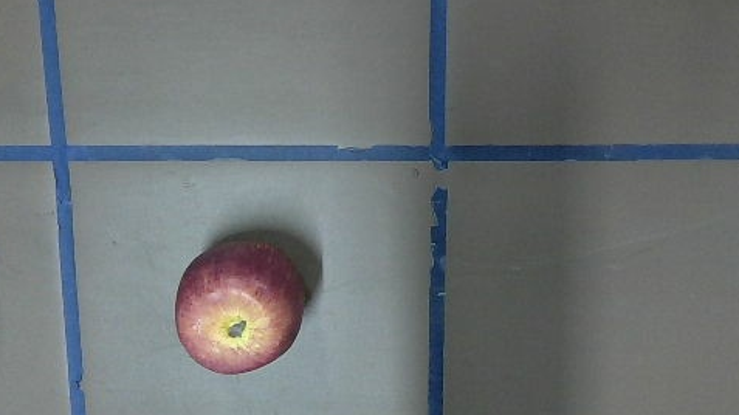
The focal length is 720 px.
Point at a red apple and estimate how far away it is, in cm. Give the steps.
Location: (240, 307)
Edge pixels: (240, 240), (240, 373)
Apparent size = 373 - 240 = 133 px
Actual size ≈ 7.6 cm
Distance = focal length · actual size / apparent size = 720 · 7.6 / 133 = 41.1 cm
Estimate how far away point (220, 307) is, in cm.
40.0
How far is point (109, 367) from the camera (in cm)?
47.7
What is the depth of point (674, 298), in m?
0.455
